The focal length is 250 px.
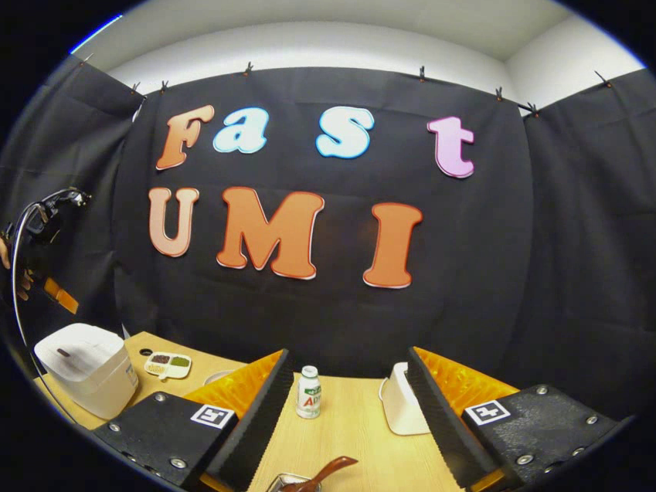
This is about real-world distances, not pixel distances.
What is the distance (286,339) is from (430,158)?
35.48 inches

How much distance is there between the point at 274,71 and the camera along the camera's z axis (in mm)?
784

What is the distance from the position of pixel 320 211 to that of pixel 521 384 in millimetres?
1109

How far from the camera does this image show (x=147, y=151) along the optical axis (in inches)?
32.64

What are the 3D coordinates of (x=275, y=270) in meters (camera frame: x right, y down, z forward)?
(-0.173, 0.092, 0.807)

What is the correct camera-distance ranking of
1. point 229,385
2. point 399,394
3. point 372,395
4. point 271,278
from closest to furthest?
point 229,385, point 399,394, point 372,395, point 271,278

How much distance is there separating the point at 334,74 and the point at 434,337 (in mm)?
1234

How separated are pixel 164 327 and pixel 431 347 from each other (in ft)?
3.809

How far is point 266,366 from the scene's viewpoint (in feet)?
0.411

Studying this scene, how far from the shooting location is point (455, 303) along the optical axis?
80.2 cm

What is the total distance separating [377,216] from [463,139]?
51.6cm

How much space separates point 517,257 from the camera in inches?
31.28

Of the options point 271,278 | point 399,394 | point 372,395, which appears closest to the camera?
point 399,394

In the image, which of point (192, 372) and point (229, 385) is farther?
point (192, 372)

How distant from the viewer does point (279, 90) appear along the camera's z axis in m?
0.791

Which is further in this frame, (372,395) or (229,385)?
(372,395)

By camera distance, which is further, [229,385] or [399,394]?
[399,394]

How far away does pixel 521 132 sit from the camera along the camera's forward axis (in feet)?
2.595

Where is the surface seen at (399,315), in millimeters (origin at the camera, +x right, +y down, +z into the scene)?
(240, 271, 802)

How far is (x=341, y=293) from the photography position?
80.7 cm

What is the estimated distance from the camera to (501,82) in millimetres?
934

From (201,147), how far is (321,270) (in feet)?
2.340

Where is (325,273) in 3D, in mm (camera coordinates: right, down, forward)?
(-8, 102, 805)
